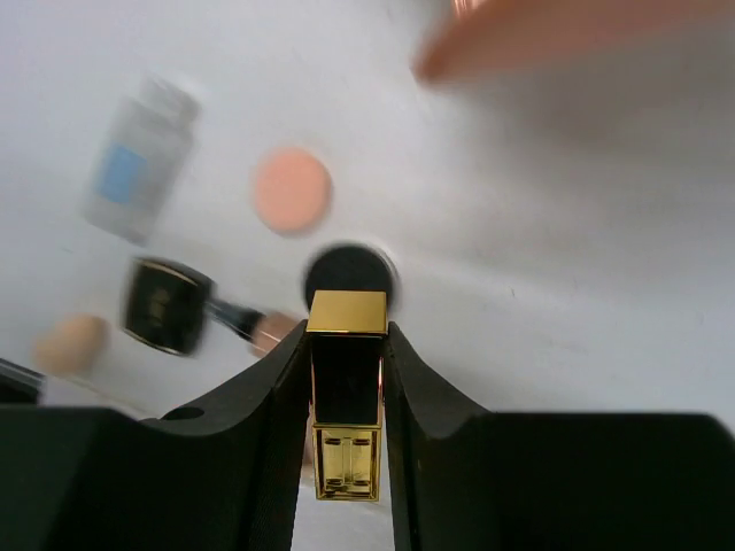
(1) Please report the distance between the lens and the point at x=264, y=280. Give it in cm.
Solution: 34.2 cm
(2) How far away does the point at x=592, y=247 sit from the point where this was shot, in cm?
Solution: 28.3 cm
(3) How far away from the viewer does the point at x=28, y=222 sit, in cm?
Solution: 39.4 cm
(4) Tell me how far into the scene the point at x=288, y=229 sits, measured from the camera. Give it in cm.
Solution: 32.7 cm
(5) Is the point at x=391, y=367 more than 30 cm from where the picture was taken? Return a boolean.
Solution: false
